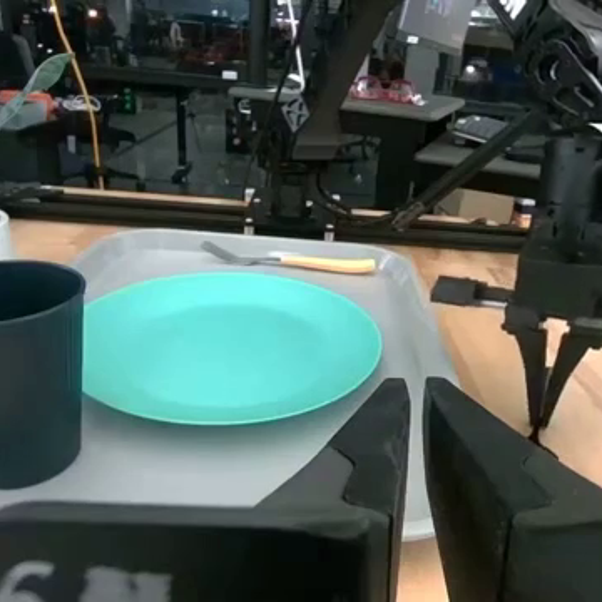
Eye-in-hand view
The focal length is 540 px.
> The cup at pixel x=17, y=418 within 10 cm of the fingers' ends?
no
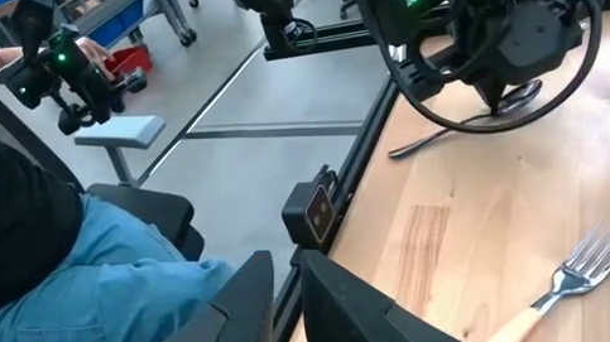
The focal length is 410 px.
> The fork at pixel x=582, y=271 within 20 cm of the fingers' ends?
no
